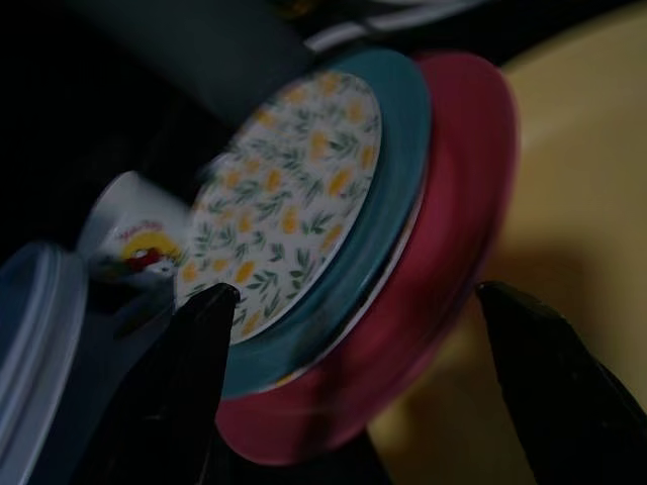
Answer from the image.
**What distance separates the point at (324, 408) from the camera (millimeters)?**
Approximately 147mm.

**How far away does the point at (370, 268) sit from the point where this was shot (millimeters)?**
I'd say 155mm.

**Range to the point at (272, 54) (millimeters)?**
Depth: 336mm.

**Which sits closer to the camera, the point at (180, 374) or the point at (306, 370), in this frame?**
The point at (180, 374), it seems.

